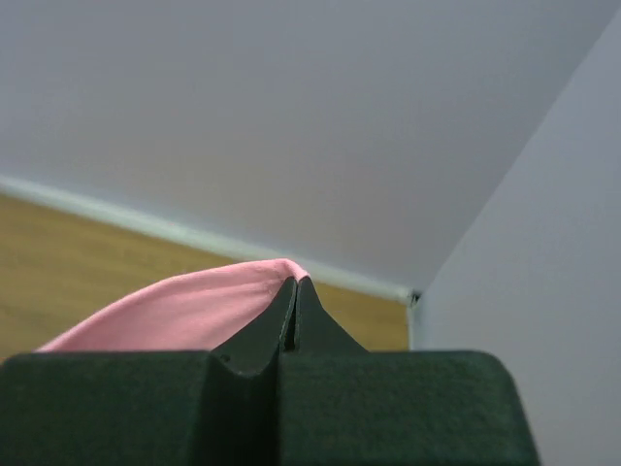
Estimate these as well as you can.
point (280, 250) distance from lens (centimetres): 83.7
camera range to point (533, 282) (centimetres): 49.4
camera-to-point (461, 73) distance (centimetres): 54.9
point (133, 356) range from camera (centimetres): 3.5
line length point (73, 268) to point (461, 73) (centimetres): 71.6
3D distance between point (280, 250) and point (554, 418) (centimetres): 56.7
